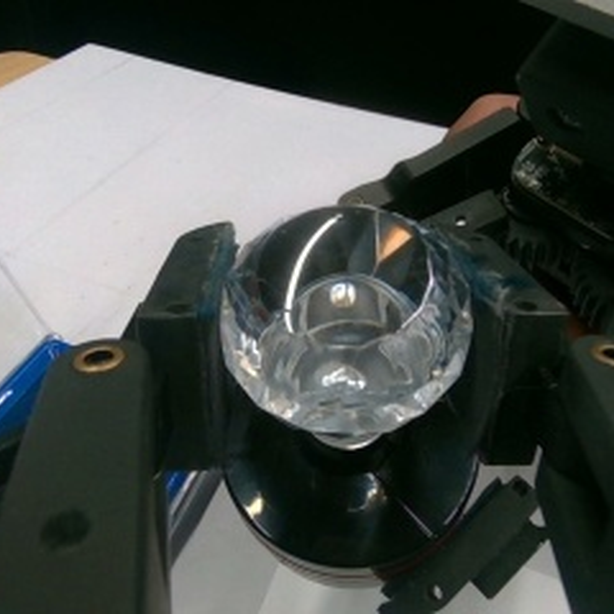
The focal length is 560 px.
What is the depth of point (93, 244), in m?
0.307
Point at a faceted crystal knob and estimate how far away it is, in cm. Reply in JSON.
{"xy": [344, 321], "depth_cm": 9.0}
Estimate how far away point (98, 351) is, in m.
0.080
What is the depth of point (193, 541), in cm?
19.3
